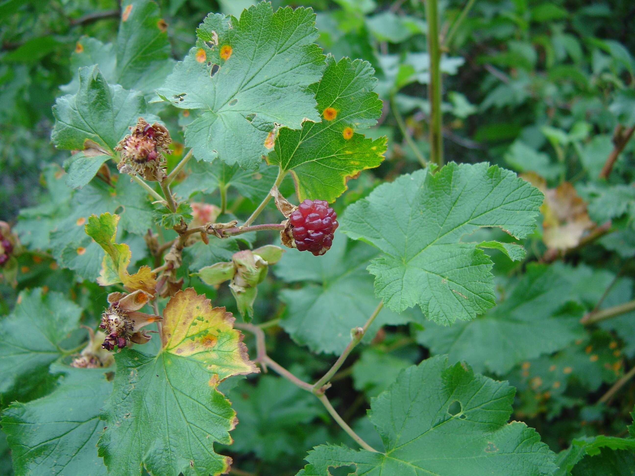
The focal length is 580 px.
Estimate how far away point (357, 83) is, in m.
0.163
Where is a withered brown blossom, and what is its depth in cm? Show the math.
Position in the image: (145, 150)
Edges: (139, 174), (154, 122)
Size in the image = sqrt((154 - 139)**2 + (174 - 122)**2) = 54 px
True size ~ 1.4 cm
Depth = focal length * true size / size in the image = 580 * 1.4 / 54 = 15.0 cm
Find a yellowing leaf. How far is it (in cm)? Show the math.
Position in the image: (204, 334)
Edges: (167, 303), (250, 372)
Size in the image = sqrt((250 - 167)**2 + (372 - 303)**2) = 108 px
True size ~ 2.9 cm
Depth = focal length * true size / size in the image = 580 * 2.9 / 108 = 15.6 cm
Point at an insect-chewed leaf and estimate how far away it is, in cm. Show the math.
Position in the image: (439, 233)
Edges: (372, 273), (530, 185)
Size in the image = sqrt((530 - 372)**2 + (273 - 185)**2) = 181 px
True size ~ 5.3 cm
Depth = focal length * true size / size in the image = 580 * 5.3 / 181 = 17.0 cm
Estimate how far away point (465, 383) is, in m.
0.175
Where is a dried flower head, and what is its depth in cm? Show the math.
Position in the image: (126, 320)
Edges: (110, 350), (140, 290)
Size in the image = sqrt((140 - 110)**2 + (350 - 290)**2) = 67 px
True size ~ 1.8 cm
Depth = focal length * true size / size in the image = 580 * 1.8 / 67 = 15.6 cm
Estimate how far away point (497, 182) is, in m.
0.170
